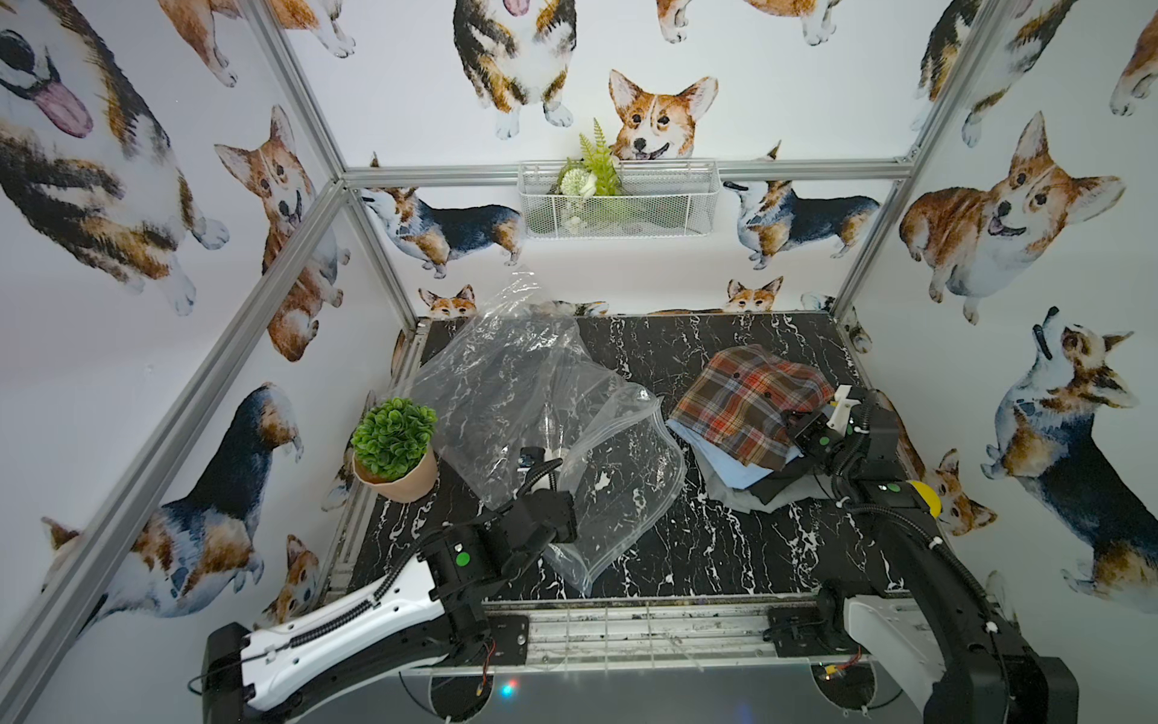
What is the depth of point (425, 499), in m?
0.913
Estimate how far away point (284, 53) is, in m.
0.757
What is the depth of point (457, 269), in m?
1.138
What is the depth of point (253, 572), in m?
0.691
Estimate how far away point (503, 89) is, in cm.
84.0
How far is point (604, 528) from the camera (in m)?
0.872
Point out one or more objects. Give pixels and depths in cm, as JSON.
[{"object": "aluminium frame post", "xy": [971, 43], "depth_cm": 78.5}, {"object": "artificial fern with white flower", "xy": [596, 174], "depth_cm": 83.3}, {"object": "green plant in beige pot", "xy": [394, 457], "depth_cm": 82.5}]
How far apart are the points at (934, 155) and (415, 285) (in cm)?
121.3
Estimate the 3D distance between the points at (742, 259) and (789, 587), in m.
0.742
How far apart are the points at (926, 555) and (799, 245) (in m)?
0.796
